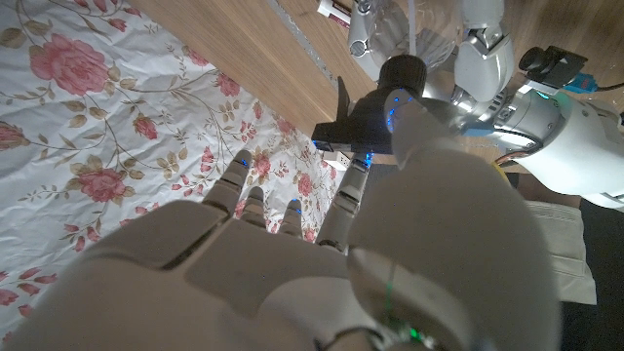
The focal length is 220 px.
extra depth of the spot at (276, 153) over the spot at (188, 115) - 0.185 metres
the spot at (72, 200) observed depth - 0.353 metres
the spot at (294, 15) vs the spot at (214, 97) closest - the spot at (294, 15)
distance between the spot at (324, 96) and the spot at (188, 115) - 0.304 metres
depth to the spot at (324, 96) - 0.521 metres
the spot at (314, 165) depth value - 0.819 metres
